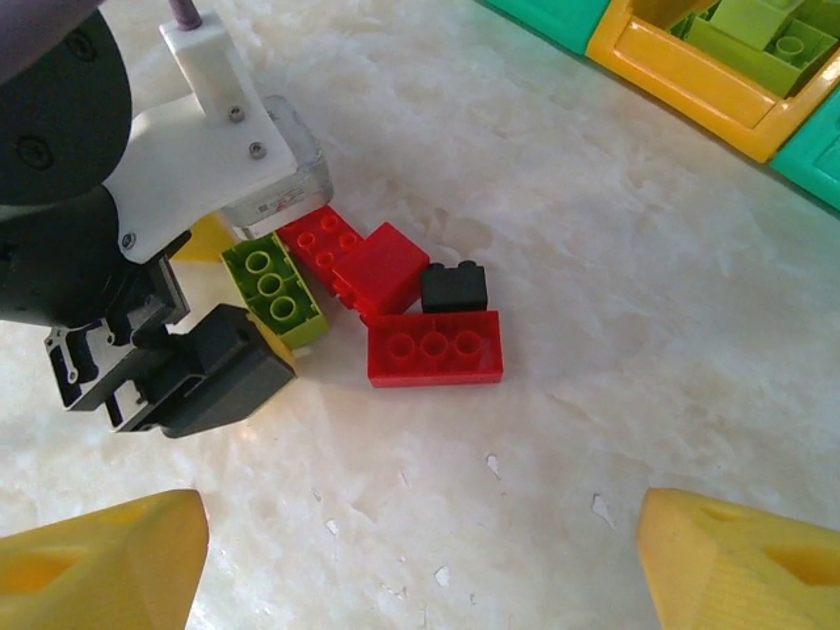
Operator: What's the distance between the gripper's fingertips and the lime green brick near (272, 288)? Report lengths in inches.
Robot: 8.0
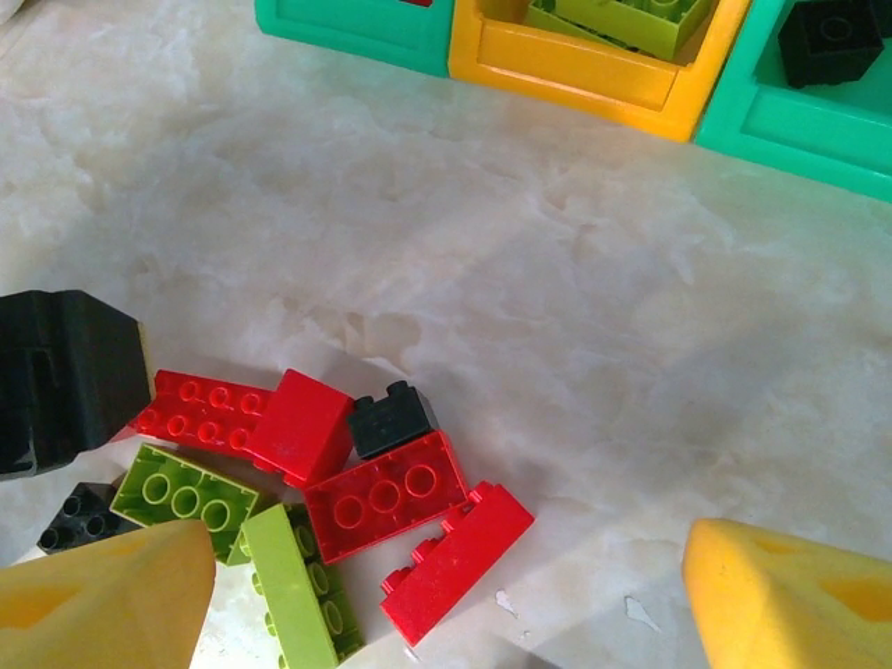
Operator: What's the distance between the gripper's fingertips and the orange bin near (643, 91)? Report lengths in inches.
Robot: 8.7
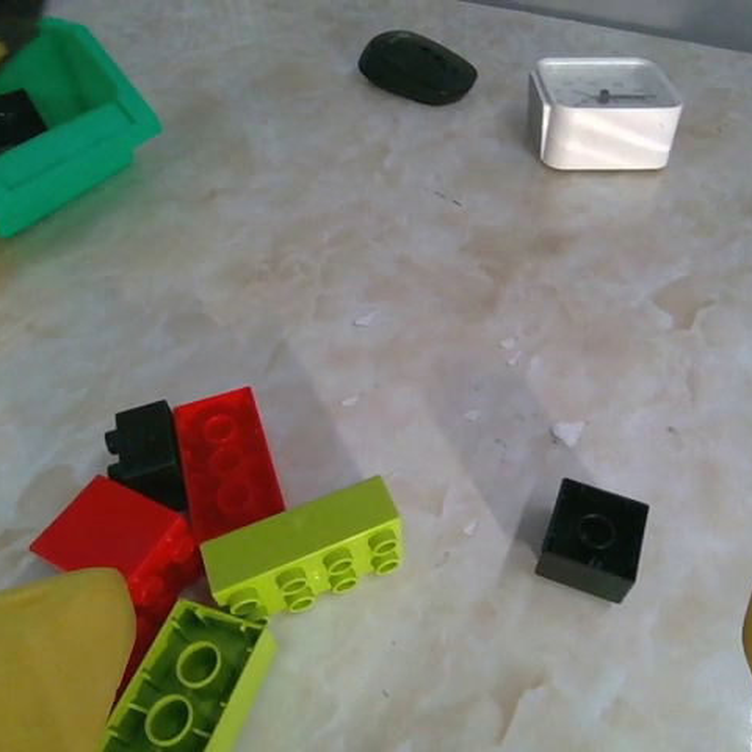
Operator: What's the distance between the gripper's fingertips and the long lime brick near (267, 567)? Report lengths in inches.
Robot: 4.6
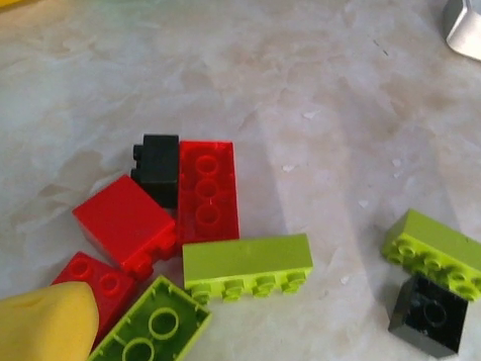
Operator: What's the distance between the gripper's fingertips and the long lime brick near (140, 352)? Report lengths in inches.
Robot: 4.6
